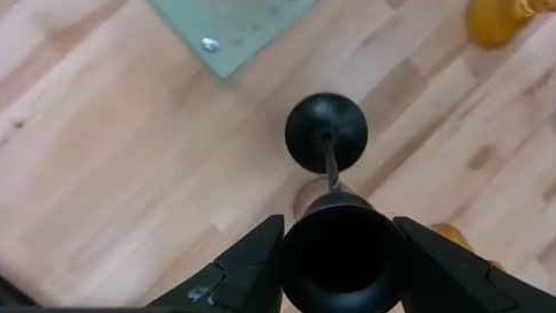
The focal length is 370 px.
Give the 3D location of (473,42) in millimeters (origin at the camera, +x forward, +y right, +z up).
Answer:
(427, 229, 134)

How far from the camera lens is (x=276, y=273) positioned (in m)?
0.09

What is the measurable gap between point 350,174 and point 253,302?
0.37 meters

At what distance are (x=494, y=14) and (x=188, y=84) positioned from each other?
340mm

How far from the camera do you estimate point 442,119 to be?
0.43 metres

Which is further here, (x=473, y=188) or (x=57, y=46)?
(x=473, y=188)

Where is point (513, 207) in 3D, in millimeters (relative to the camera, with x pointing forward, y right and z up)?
(449, 300, -64)

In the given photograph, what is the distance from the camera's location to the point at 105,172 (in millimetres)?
392

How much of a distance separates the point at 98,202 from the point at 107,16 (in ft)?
0.60

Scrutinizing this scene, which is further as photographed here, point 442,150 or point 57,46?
point 442,150

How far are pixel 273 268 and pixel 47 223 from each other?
38.5 centimetres

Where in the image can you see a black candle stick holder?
(330, 166)

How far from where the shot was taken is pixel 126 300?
40.5 cm

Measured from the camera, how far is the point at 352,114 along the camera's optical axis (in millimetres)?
310

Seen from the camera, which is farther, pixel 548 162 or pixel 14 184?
pixel 548 162

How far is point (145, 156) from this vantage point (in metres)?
0.40

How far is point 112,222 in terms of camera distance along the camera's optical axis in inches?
15.64

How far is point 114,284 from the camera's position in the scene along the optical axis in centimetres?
40.2
